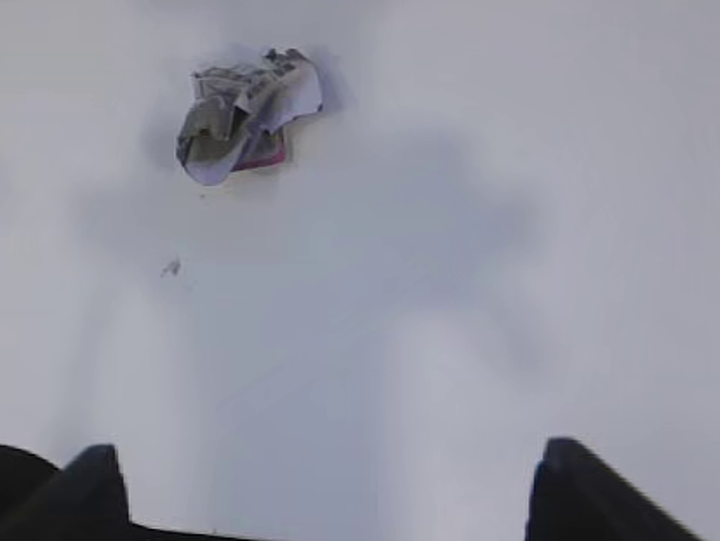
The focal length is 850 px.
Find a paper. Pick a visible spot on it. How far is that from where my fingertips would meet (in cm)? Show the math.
Where the fingertips would meet: at (322, 466), depth ≈ 12.1 cm
Paper: at (232, 133), depth ≈ 29.6 cm
Ahead = object depth - fingertip depth = 29.6 - 12.1 = 17.5 cm
Right of the fingertips ≈ -3.3 cm
Down from the fingertips ≈ -7.9 cm
Total distance = √(ahead² + right² + down²) = √(17.5² + (-3.3)² + (-7.9)²) = 19.5 cm
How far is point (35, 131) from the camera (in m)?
0.33
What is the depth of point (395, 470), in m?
0.31
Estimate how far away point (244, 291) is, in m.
0.32
